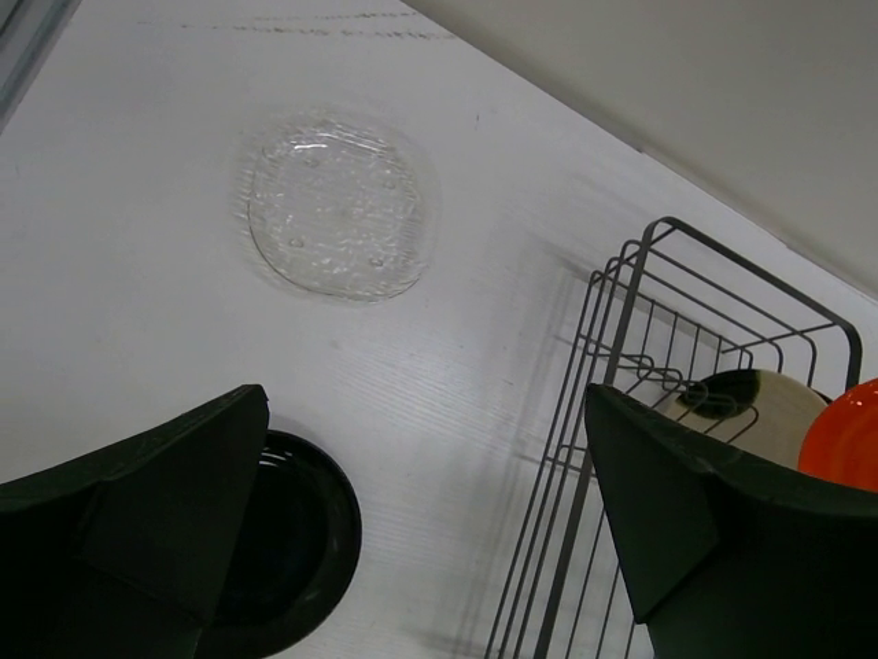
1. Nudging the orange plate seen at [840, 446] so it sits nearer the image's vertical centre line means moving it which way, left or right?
left
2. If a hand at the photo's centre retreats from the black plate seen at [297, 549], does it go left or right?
right
